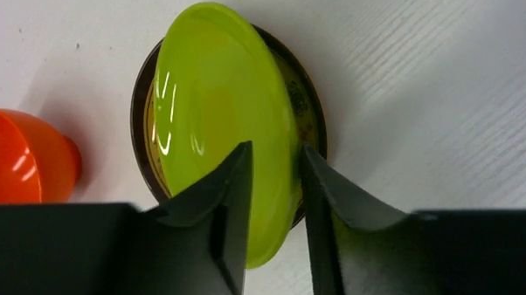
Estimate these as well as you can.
Is the dark-rimmed yellow patterned plate @ (x=307, y=103) within 4 centimetres of the gripper's fingertips by straight-line distance? Reply YES or NO.
NO
Please state how far the dark-rimmed yellow patterned plate @ (x=307, y=103) has to travel left/right, up/down and forward/back, in directions relative to the camera, to get to the green plate @ (x=218, y=120). Roughly is fine.
left by 5 centimetres, down by 1 centimetre and forward by 1 centimetre
